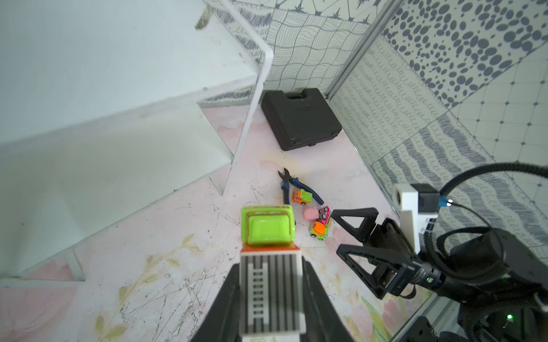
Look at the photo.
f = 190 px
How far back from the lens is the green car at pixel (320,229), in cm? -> About 48.8 cm from the camera.
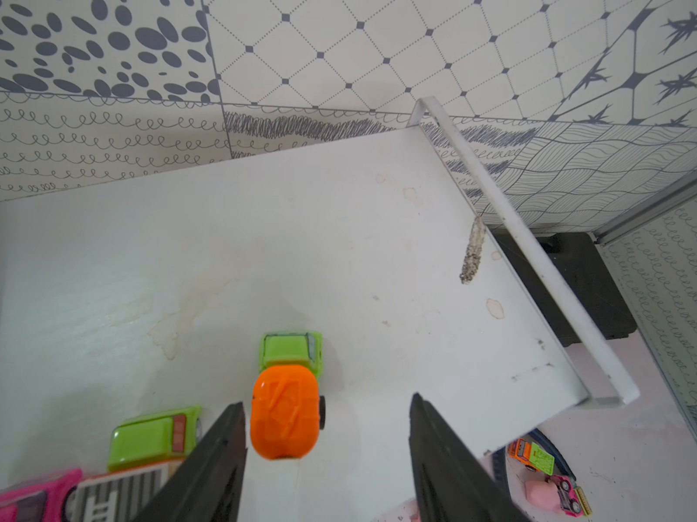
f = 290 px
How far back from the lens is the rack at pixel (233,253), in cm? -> About 16.2 cm from the camera.
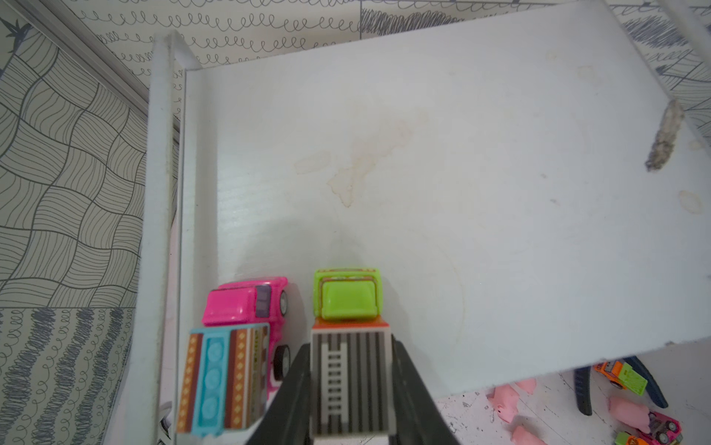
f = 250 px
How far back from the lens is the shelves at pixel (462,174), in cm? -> About 13.7 cm from the camera.
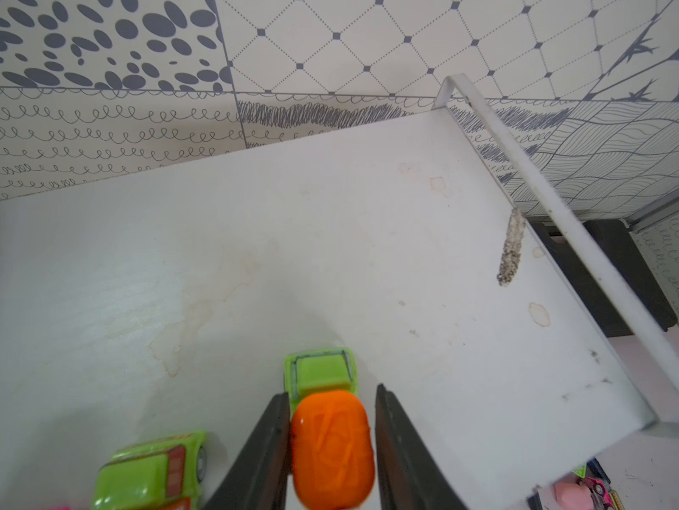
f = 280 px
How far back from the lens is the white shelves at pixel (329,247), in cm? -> About 15.3 cm from the camera.
